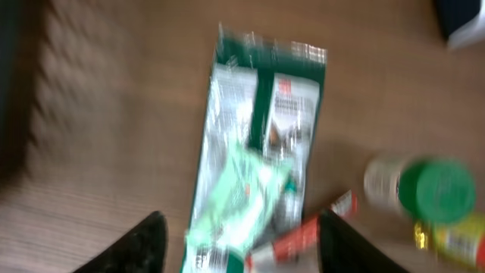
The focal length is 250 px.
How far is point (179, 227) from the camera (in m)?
0.282
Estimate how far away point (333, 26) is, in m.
0.319
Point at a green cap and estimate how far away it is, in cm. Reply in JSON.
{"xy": [436, 184], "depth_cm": 23.2}
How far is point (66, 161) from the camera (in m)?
0.270
